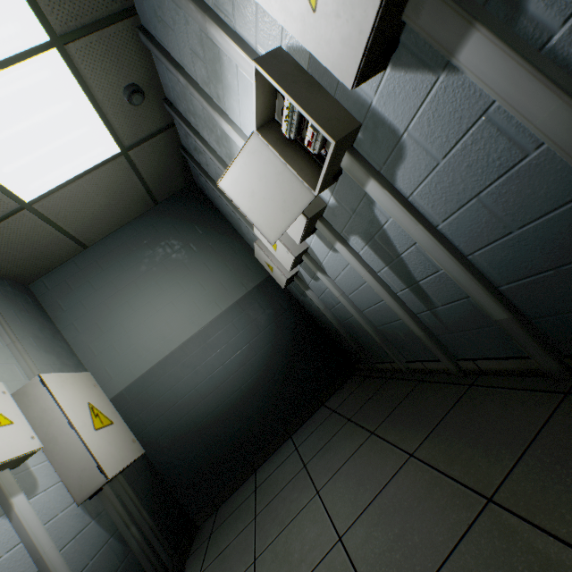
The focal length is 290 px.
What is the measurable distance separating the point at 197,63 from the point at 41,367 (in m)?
2.78

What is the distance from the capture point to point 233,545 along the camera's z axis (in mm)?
2000

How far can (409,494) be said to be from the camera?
121cm

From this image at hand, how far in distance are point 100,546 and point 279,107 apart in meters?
2.84

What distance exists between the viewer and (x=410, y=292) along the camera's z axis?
1.62m

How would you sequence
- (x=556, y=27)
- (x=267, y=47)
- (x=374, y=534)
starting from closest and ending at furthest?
(x=556, y=27) < (x=374, y=534) < (x=267, y=47)

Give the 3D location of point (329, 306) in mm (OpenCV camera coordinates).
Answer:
(431, 200, 2842)

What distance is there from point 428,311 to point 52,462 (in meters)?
2.62

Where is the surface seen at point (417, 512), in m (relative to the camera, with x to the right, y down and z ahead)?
(0.51, 0.88, 1.11)

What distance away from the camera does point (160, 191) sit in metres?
3.64

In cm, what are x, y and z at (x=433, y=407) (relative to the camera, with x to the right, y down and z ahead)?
(84, 69, 162)

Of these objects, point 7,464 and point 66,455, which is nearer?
point 7,464

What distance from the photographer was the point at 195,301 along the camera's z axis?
3520mm

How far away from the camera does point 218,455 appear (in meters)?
3.10

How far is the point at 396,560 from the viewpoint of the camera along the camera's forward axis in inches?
39.5

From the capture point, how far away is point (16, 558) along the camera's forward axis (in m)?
1.39

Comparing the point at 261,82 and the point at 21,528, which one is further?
the point at 21,528

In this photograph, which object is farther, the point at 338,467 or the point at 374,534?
the point at 338,467

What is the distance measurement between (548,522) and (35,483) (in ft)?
8.20

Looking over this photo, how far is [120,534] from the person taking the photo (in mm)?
2018

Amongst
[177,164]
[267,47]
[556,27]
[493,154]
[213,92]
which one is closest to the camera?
[556,27]

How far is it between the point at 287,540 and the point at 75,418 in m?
1.66

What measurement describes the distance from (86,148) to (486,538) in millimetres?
3560
